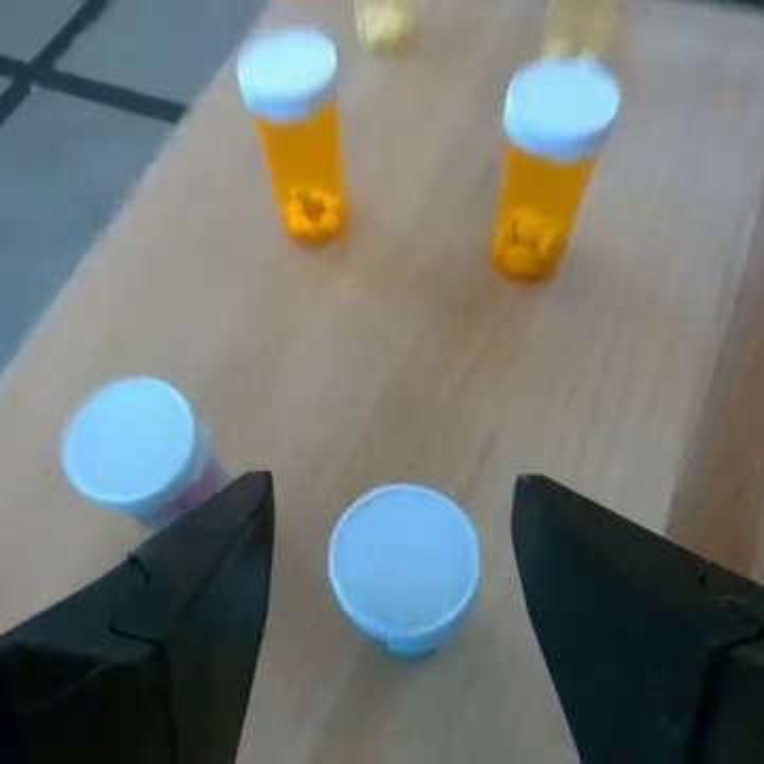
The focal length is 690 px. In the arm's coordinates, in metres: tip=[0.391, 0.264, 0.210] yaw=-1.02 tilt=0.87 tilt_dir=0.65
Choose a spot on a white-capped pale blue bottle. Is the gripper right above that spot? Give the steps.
White-capped pale blue bottle: at (402, 571)
Spot straight below the gripper: (410, 529)
Offset right in the picture ≈ -0.002 m
Offset up in the picture ≈ -0.007 m
Picture right, in the arm's axes = (cos(yaw), sin(yaw)) = (cos(-1.02), sin(-1.02)) = (0.523, -0.852)
Picture up, in the arm's axes = (-sin(yaw), cos(yaw)) = (0.852, 0.523)
Move = offset right * picture right + offset up * picture up = -0.002 * (0.523, -0.852) + (-0.007) * (0.852, 0.523) = (-0.007, -0.002) m
Goal = tip + move = (0.391, 0.264) + (-0.007, -0.002) = (0.384, 0.262) m
Distance to move = sqrt((-0.007)^2 + (-0.002)^2) = 0.007 m
Lined up (within 0.02 m)? 0.007 < 0.02, so yes
